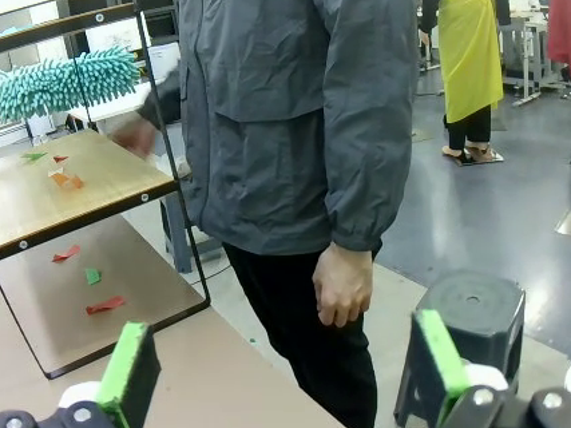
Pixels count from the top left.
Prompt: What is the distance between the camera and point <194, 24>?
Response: 66.6 cm

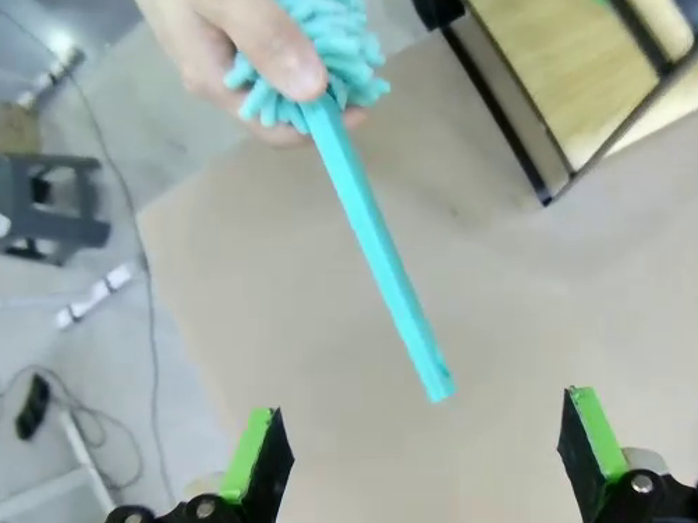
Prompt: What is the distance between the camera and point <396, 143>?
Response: 47.4 cm

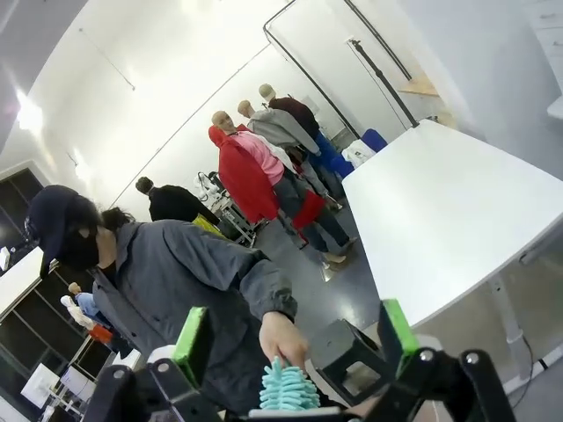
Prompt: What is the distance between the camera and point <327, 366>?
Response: 134.8 cm

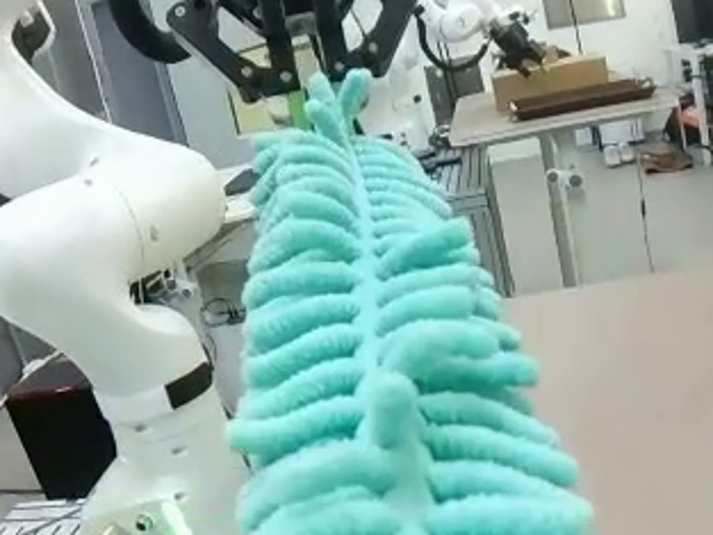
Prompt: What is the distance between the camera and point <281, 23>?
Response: 38.9 cm

